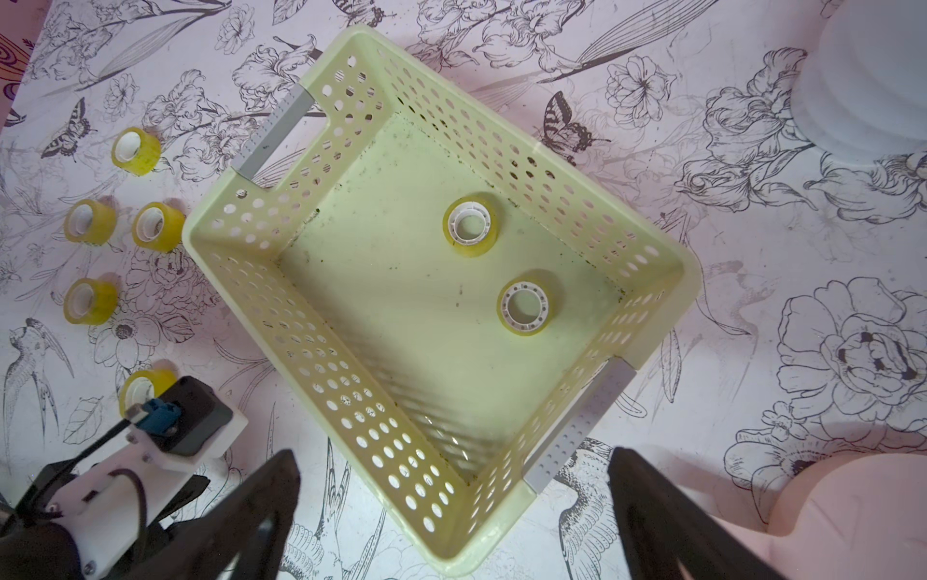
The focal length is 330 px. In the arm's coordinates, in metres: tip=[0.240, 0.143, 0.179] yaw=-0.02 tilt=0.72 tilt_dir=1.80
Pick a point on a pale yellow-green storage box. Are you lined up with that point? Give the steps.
Pale yellow-green storage box: pixel (455, 407)
Where the gripper would land if lowered vertically: (502, 405)
Gap right in the picture ≈ -0.037 m
Gap up in the picture ≈ -0.003 m
Picture right, in the arm's axes = (cos(yaw), sin(yaw)) = (cos(-0.02), sin(-0.02)) = (1.000, -0.020)
Picture up, in the arm's axes = (-sin(yaw), cos(yaw)) = (0.020, 1.000)
Move = gap right × picture right + gap up × picture up = -0.037 × (1.000, -0.020) + (-0.003) × (0.020, 1.000) = (-0.037, -0.002) m
Target = tip + move = (0.240, 0.143) + (-0.037, -0.002) = (0.203, 0.141) m
Length of the move = √((-0.037)² + (-0.002)²) = 0.037 m
Lined up (within 0.02 m)? 0.037 ≥ 0.02, so no
